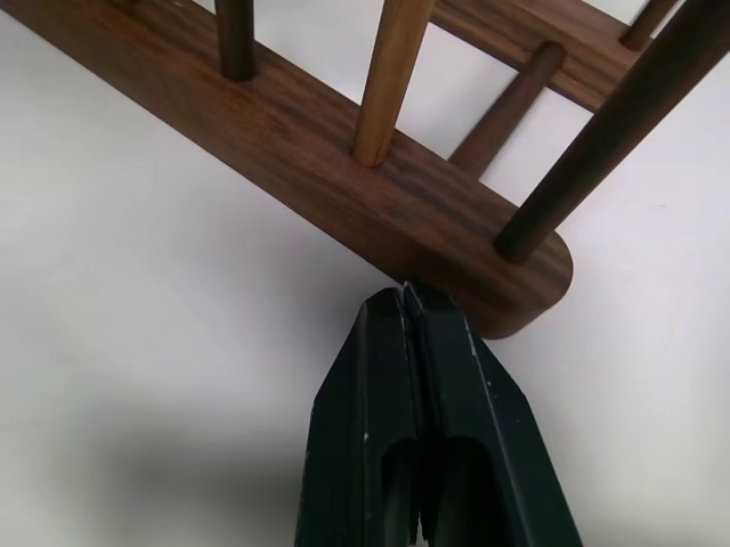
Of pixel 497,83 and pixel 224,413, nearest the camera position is pixel 224,413.
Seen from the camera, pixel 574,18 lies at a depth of 16 cm.
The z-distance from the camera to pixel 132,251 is 10 cm.
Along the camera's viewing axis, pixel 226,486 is 9 cm out.
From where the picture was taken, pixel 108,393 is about 9 cm away.
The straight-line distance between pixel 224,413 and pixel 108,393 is 2 cm.
